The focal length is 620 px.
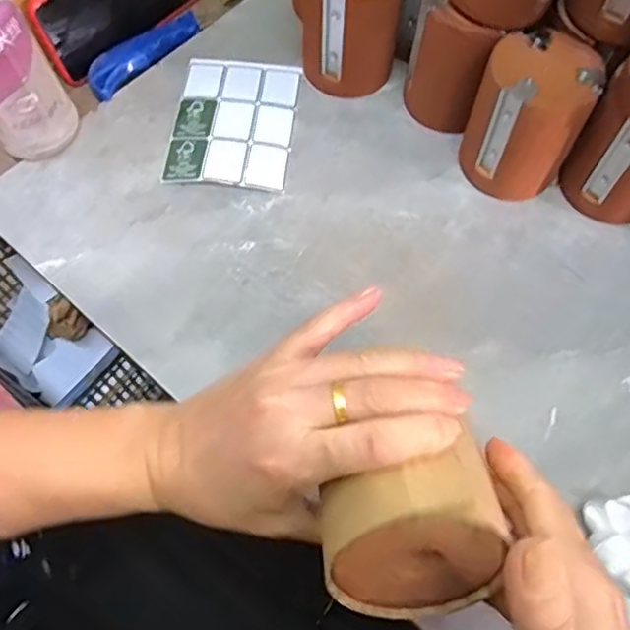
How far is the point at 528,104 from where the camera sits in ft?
1.366

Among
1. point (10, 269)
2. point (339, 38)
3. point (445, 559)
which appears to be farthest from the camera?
point (10, 269)

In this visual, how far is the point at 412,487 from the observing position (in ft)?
0.852

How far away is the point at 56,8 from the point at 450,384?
1.965ft

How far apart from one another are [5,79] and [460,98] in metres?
0.342

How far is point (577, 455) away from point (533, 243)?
0.164 metres

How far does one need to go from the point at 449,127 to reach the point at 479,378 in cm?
22.0

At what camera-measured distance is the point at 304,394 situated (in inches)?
11.36

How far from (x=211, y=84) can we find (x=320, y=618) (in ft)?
1.524

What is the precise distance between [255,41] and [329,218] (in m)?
0.217

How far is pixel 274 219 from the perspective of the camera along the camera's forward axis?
1.606 ft

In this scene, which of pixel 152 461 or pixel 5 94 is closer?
pixel 152 461

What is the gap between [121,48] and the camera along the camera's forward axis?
0.550 meters

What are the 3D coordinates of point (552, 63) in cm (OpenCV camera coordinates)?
(16.3, -17.3, 42.7)

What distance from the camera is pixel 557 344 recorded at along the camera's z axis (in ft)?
1.463

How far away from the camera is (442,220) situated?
1.601 feet

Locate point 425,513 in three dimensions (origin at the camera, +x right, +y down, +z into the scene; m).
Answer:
(0.045, 0.080, 0.251)

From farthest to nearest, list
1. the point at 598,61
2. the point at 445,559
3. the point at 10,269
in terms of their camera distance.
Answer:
1. the point at 10,269
2. the point at 598,61
3. the point at 445,559

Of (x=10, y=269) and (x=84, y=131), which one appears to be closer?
(x=84, y=131)

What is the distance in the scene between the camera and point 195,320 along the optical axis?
44.9 centimetres

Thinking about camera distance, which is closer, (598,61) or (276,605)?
(598,61)

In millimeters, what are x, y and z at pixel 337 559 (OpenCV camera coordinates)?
(10, 107, 272)

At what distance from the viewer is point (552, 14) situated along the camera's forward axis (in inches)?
17.57
